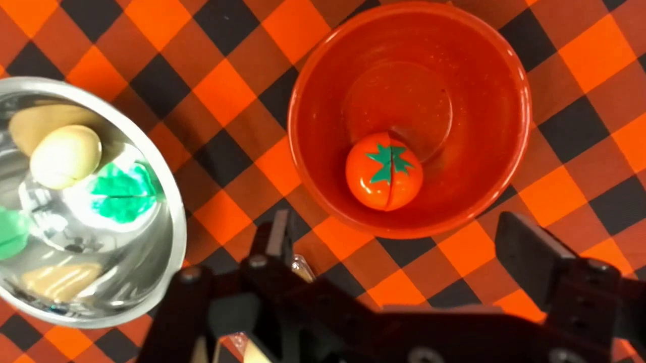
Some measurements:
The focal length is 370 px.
<question>Which one's further back, the point at column 139, row 347 or the green toy at column 124, row 194? Answer in JSON.</question>
<answer>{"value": "point at column 139, row 347"}</answer>
<question>The point at column 121, row 267: more than 10 inches from the lens or not? Answer in JSON.</question>
<answer>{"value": true}</answer>
<question>What's the range from the camera to the point at column 594, row 193? Report lengths in inches. Answer in JSON.</question>
<answer>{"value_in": 12.2}</answer>
<question>need distance the green toy at column 124, row 194 to the point at column 114, row 158
Report lengths in inches. Answer in JSON.</question>
<answer>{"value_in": 1.8}</answer>
<question>What's the camera's distance to the point at column 142, row 324? Report lengths in inches. Answer in JSON.</question>
<answer>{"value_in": 15.6}</answer>
<question>Compute the norm of the vector from the point at column 121, row 267 to the point at column 139, row 347. Report lengths in inches. Answer in JSON.</question>
<answer>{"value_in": 5.0}</answer>
<question>What's the z-distance of the point at column 80, row 205 from the camera? Report lengths in inches. Answer in JSON.</question>
<answer>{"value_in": 13.6}</answer>
